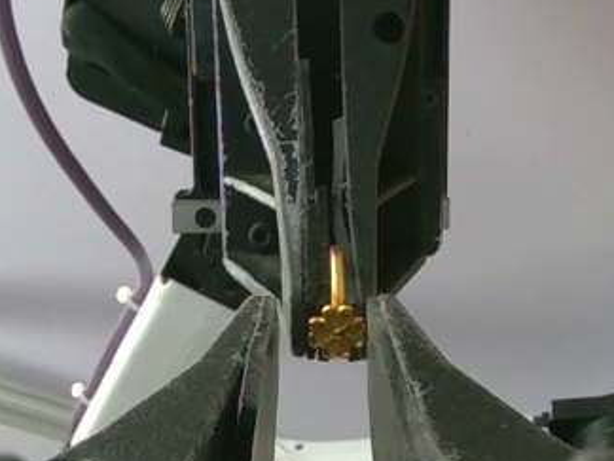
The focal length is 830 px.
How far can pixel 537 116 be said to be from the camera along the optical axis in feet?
2.228

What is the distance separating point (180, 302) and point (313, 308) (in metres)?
0.226

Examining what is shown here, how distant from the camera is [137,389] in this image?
16.63 inches

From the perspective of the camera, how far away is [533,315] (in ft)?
2.425

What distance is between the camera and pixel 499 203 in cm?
70.8

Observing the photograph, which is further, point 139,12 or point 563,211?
point 563,211

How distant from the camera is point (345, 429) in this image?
79.8 cm

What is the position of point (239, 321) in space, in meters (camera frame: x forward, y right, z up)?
(0.126, -0.010, -0.014)

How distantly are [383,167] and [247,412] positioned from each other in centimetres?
13.1

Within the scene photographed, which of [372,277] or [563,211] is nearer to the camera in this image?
[372,277]

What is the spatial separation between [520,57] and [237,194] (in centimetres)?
49.9

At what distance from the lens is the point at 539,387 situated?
0.764 metres

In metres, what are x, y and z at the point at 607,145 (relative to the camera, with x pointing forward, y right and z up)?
(0.679, 0.251, 0.071)

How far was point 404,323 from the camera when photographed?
126 mm

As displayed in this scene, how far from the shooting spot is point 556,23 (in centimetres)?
65.3

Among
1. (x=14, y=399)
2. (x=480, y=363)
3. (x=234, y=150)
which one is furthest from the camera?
(x=14, y=399)

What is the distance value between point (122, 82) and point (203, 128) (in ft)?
0.283
